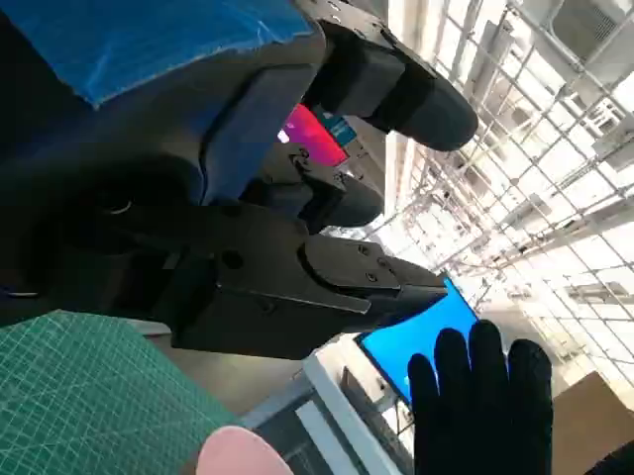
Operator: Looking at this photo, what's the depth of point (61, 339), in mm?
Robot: Point (61, 339) sits about 364 mm away.
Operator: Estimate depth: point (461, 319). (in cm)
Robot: Roughly 117.5 cm.
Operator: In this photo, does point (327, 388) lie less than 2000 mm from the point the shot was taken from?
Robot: Yes.
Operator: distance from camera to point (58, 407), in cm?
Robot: Point (58, 407) sits about 31.7 cm away.
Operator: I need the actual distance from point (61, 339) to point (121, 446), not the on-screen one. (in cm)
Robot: About 11.4 cm, straight-line.
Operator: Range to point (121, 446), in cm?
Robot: Maybe 35.0 cm.
